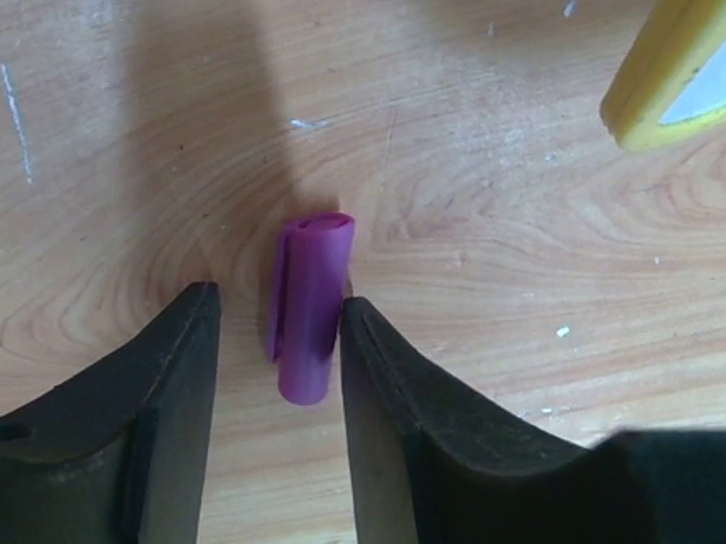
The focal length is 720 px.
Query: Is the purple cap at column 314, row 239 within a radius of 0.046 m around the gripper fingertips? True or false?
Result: True
